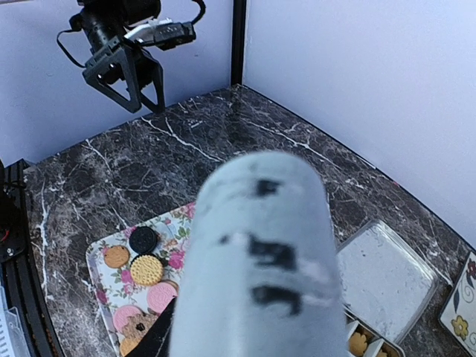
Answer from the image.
Q: Determine how far the end effector tips are from the tray seen at (x=389, y=284). (Unit: millimeters)
A: Approximately 381 millimeters
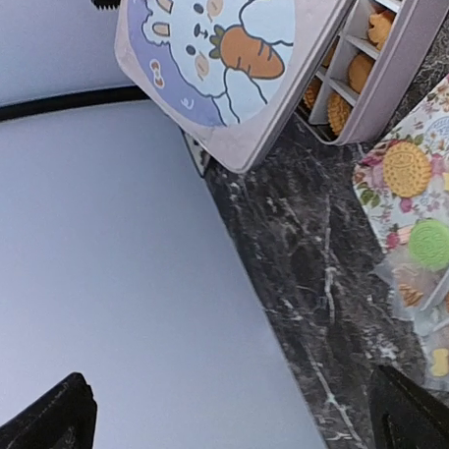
Q: Determine how far the end effector tips are from the lid seen at (x=226, y=51). (Unit: millimeters)
A: Approximately 190 millimeters
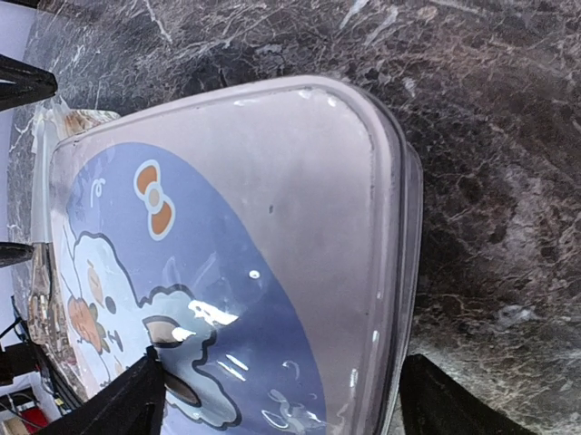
Q: Determine how far the end effector tips are from the lid seen at (x=227, y=221). (Unit: millimeters)
A: Approximately 57 millimeters
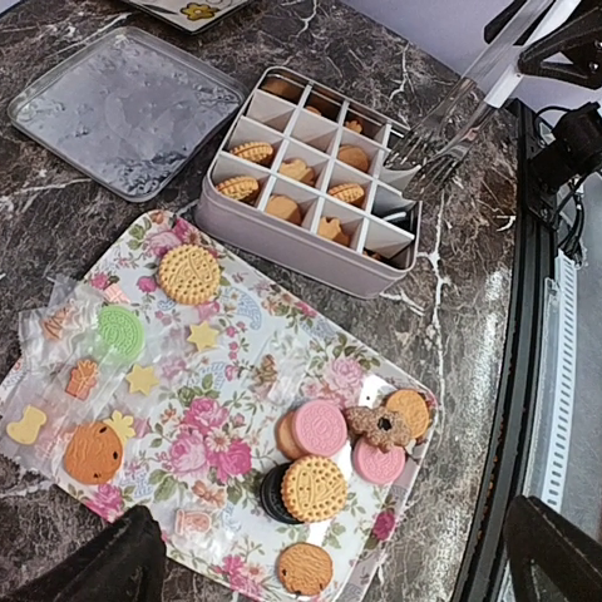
Q: Determine how far the end effector tips are from the tray seen at (x=277, y=116). (Unit: millimeters)
A: Approximately 372 millimeters
